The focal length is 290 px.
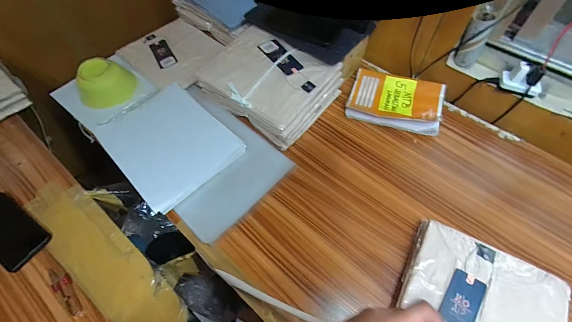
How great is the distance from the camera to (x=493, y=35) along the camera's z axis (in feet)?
1.94

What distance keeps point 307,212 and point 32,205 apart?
0.55m

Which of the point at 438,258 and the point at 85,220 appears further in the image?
the point at 85,220

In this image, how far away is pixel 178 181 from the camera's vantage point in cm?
56.8

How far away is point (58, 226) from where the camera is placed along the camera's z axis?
1.803 ft

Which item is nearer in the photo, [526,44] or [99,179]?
[526,44]

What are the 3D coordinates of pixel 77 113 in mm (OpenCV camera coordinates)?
(-509, -116, 706)

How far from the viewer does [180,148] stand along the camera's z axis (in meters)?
0.60

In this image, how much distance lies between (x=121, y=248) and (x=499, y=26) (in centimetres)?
84.6

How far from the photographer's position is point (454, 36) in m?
0.60

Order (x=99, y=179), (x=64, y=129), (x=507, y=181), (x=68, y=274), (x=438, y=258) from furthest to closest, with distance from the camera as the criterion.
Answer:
(x=99, y=179) → (x=64, y=129) → (x=507, y=181) → (x=68, y=274) → (x=438, y=258)

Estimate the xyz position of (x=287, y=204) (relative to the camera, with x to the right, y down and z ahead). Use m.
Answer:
(0.003, 0.083, 0.554)

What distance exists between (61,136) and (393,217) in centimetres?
112.8

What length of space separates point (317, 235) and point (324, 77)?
321 mm

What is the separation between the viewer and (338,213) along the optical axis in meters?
0.55

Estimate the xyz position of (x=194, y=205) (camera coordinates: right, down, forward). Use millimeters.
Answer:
(-178, 87, 564)

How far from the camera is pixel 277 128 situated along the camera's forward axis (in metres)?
0.56

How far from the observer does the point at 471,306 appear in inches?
16.38

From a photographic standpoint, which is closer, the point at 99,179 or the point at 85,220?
the point at 85,220

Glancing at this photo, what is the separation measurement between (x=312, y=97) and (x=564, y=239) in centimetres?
52.2

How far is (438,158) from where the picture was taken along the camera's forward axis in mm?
607

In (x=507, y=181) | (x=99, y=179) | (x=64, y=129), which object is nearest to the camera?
(x=507, y=181)

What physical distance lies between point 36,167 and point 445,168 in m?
0.86
